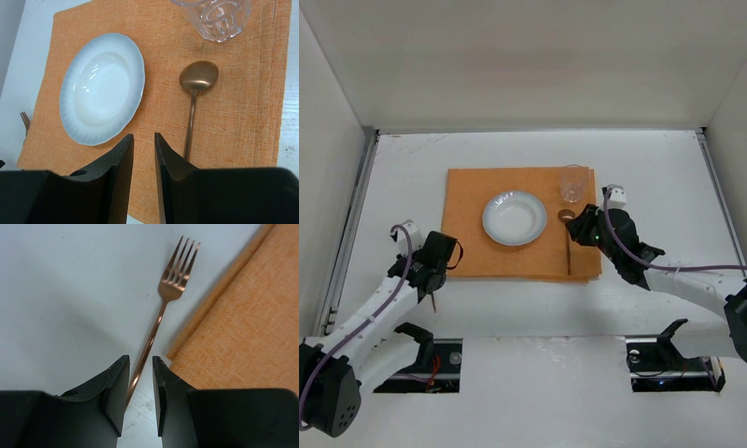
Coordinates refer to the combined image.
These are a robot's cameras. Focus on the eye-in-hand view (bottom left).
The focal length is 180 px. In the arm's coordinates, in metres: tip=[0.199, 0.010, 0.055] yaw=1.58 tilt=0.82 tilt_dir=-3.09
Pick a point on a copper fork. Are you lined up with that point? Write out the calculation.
Copper fork: pixel (172, 284)
Going straight down, the gripper lands at: (147, 350)
Offset right in the picture ≈ 0.028 m
Offset up in the picture ≈ 0.069 m
Picture right, in the arm's axes = (cos(yaw), sin(yaw)) = (cos(1.58), sin(1.58)) = (-0.009, 1.000)
Picture up, in the arm's axes = (-sin(yaw), cos(yaw)) = (-1.000, -0.009)
Move = offset right × picture right + offset up × picture up = 0.028 × (-0.009, 1.000) + 0.069 × (-1.000, -0.009) = (-0.069, 0.027) m
Target = tip + move = (0.199, 0.010) + (-0.069, 0.027) = (0.130, 0.037) m
Length of the move = √((-0.069)² + 0.027²) = 0.074 m
Lined up (within 0.02 m)? 0.074 ≥ 0.02, so no
